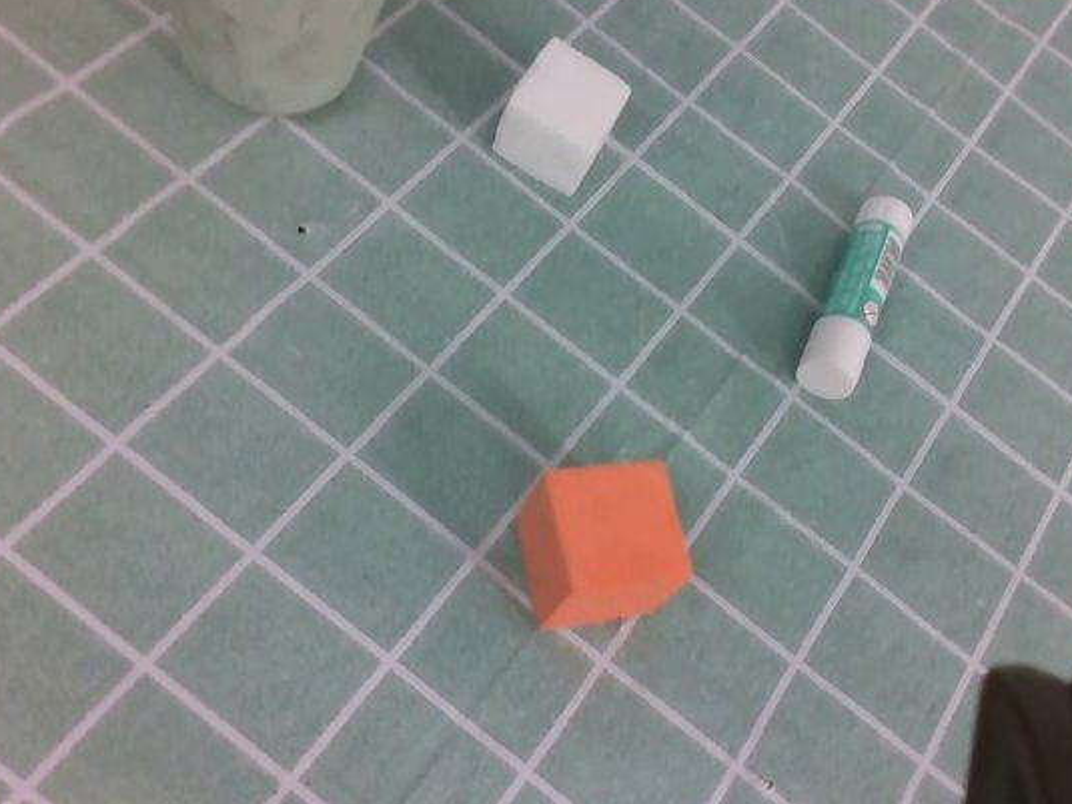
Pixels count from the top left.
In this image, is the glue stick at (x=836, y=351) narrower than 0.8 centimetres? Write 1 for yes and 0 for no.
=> 0
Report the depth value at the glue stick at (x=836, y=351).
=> The depth is 41.2 centimetres.
